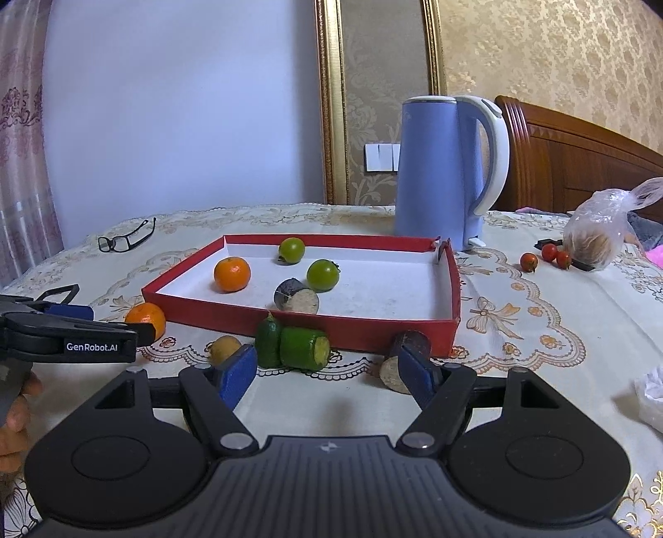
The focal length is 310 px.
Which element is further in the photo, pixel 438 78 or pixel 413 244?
pixel 438 78

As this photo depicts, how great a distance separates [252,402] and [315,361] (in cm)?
5.5

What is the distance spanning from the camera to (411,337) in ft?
0.701

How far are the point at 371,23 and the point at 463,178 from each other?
29.89 inches

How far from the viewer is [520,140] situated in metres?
0.857

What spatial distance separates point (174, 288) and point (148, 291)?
58mm

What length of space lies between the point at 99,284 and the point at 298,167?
2.541ft

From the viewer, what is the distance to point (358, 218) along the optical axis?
611 millimetres

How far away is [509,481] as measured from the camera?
0.130 ft

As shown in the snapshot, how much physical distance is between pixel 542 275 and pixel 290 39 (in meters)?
1.025

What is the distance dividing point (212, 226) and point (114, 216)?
0.789 m

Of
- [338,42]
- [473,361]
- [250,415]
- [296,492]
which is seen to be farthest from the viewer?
[338,42]

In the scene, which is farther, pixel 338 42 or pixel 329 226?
pixel 338 42

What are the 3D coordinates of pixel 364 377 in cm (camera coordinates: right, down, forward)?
(2.7, 7.6, 22.3)

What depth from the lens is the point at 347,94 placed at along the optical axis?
0.845 meters

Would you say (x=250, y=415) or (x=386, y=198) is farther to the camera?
(x=386, y=198)

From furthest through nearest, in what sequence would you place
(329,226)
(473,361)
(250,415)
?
(329,226) → (473,361) → (250,415)

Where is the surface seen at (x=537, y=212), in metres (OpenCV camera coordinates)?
(0.728, -0.220, 0.884)

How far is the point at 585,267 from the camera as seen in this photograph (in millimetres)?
349

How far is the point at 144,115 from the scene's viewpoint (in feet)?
2.977

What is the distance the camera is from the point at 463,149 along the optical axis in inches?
15.03

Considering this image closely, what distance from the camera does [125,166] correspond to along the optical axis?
0.979 m

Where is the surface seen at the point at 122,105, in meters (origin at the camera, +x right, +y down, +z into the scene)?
(-0.799, -0.664, 0.879)
